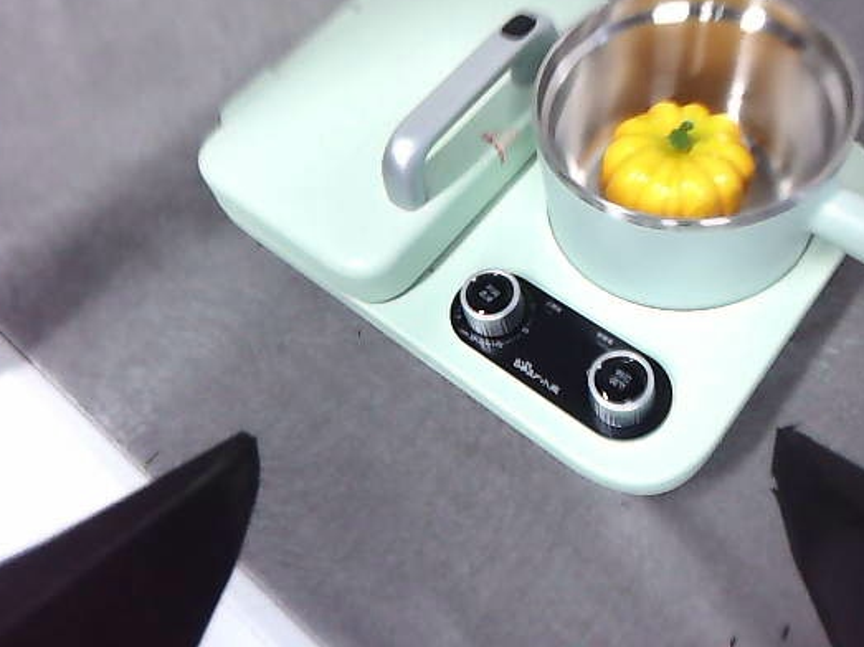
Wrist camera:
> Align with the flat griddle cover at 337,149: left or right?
I'd say left.
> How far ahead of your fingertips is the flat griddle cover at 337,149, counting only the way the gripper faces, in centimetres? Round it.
Roughly 34 centimetres ahead of the tips.
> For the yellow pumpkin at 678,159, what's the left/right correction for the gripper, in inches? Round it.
Best guess: 3 inches right.
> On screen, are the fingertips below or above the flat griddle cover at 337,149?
The fingertips appear below the flat griddle cover at 337,149 in the photo.
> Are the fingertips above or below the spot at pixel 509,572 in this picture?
The fingertips appear above the spot at pixel 509,572 in the picture.
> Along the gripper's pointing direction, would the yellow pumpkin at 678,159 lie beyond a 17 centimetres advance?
Yes
